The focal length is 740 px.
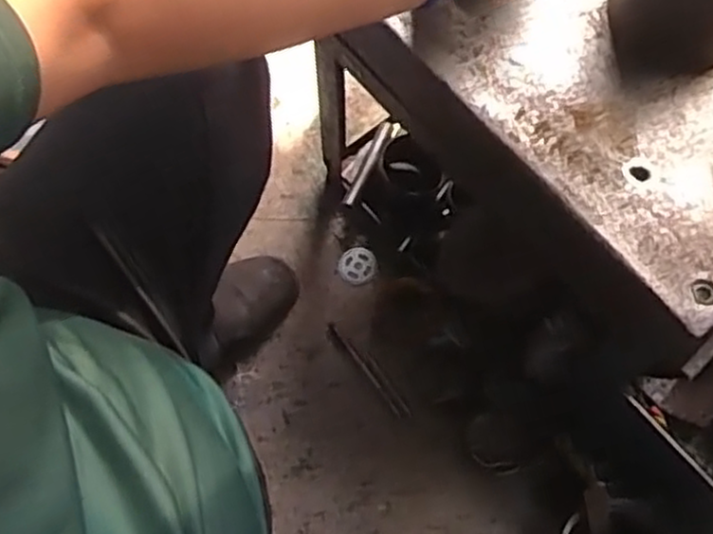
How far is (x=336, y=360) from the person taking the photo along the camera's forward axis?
972mm

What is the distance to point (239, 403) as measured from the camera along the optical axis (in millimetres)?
963

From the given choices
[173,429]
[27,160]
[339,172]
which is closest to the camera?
[173,429]

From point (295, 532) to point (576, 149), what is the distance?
1.921 feet

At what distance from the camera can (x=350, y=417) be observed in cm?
94.5

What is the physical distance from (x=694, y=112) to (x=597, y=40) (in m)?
0.10

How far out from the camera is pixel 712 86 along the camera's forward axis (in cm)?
60.5

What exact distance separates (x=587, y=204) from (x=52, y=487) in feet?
1.38

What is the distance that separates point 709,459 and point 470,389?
0.29 m

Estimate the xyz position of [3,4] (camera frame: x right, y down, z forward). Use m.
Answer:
(-0.165, -0.123, 0.347)

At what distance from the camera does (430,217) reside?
1.00 metres

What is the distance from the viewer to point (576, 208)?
22.36 inches

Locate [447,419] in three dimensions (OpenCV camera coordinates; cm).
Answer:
(11.1, 18.8, 90.9)

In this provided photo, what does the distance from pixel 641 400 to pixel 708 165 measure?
23.8 cm

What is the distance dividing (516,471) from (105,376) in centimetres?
59.7

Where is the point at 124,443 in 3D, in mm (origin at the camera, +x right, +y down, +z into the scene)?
(-127, 97, 407)

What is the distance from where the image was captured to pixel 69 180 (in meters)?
0.59

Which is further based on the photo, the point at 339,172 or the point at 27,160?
the point at 339,172

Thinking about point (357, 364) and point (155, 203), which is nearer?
point (155, 203)

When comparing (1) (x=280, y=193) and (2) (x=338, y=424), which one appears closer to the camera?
(2) (x=338, y=424)

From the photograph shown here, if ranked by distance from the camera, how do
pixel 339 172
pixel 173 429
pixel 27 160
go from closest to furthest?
pixel 173 429 → pixel 27 160 → pixel 339 172

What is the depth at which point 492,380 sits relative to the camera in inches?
34.94

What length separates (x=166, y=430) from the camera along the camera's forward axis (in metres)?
0.45
